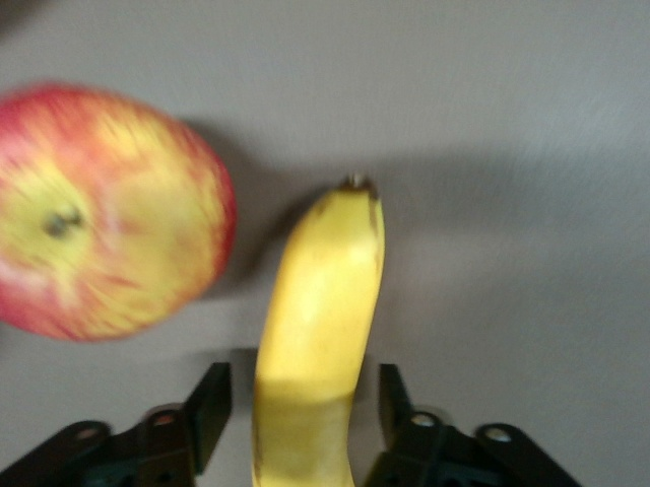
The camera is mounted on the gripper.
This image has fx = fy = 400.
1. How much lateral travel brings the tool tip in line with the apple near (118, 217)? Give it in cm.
Left by 4.0 cm
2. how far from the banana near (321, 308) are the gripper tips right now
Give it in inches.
2.3 in
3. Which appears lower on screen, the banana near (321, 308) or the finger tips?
The finger tips
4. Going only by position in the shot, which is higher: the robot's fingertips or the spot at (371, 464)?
The robot's fingertips
